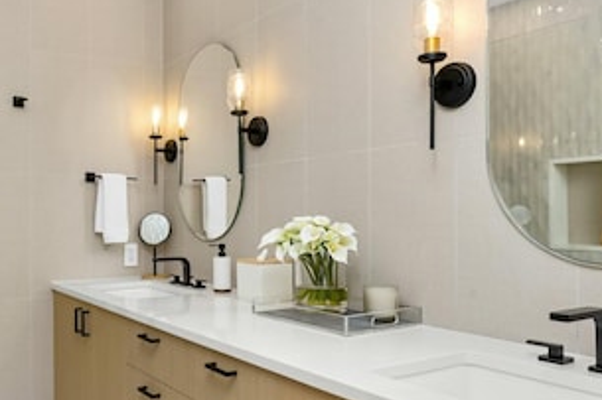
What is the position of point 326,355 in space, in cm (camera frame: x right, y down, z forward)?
(5, 36, 139)

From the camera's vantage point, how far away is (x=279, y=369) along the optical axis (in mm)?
1323

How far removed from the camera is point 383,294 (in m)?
1.84

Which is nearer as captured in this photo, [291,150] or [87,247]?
[291,150]

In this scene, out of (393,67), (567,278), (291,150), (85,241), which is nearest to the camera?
(567,278)

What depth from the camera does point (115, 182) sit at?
2851 millimetres

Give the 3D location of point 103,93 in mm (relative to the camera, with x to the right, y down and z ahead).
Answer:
(-1011, -549, 2926)

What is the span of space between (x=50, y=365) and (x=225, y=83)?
1.59 metres

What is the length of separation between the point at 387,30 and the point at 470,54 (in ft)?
1.03

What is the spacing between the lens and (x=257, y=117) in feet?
8.19

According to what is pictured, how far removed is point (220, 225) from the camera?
269 cm

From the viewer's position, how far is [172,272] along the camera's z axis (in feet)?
9.95

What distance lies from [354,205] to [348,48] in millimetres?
535

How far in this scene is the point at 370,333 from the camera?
1.67 meters

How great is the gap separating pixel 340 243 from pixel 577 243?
0.61 meters

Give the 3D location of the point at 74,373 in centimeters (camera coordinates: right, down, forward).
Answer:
(-101, 77, 248)

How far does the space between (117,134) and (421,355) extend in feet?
6.76

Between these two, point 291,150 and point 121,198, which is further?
point 121,198

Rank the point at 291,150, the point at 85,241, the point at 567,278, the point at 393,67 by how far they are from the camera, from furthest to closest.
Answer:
1. the point at 85,241
2. the point at 291,150
3. the point at 393,67
4. the point at 567,278

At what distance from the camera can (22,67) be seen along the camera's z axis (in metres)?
2.65

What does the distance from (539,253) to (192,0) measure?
2.05 m

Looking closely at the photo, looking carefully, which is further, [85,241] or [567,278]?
[85,241]

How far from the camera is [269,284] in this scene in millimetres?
2094
